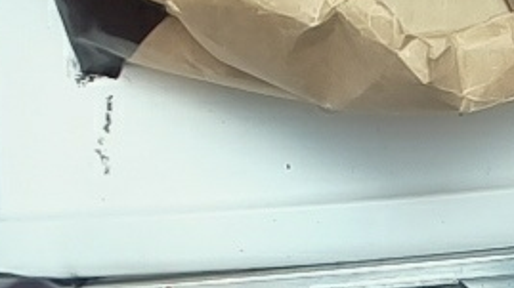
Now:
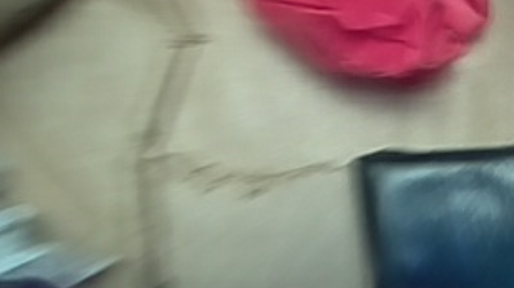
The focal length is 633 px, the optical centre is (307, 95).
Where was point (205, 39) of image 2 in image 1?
out of view
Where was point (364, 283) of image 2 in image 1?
out of view
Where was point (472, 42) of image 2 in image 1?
out of view
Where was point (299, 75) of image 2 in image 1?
out of view
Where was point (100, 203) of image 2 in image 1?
out of view
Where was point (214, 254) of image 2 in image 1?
out of view
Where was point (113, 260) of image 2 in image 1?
out of view
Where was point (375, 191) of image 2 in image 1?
out of view
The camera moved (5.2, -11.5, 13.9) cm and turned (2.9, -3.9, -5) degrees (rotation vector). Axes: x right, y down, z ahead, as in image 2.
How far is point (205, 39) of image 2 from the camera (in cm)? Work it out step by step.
Match in image 1: out of view, so can't triangulate
Depth by eye ≈ 16.0 cm
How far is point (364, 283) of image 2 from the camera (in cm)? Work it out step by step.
Match in image 1: out of view, so can't triangulate
Depth by eye ≈ 14.9 cm
